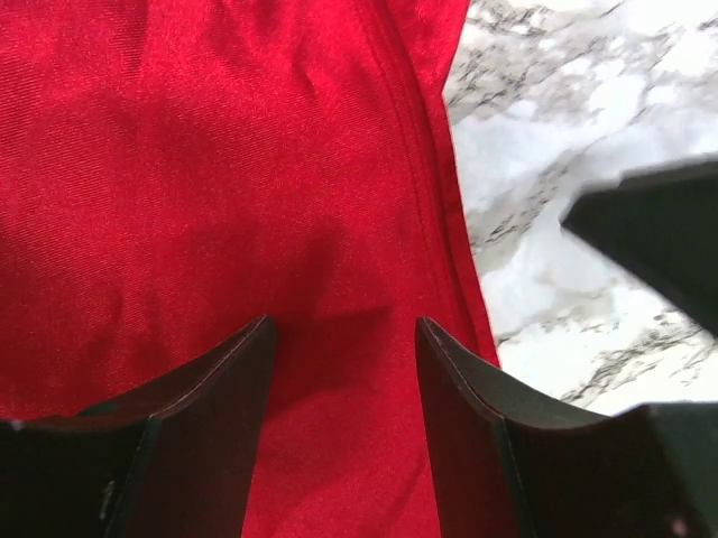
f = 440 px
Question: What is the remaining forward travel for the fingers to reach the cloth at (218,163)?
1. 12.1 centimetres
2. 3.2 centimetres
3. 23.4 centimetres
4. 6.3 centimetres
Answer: 2

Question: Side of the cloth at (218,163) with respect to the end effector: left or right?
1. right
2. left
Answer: 2

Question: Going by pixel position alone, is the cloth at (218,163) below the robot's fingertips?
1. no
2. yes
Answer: 1

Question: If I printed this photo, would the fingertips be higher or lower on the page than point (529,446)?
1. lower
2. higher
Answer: 2

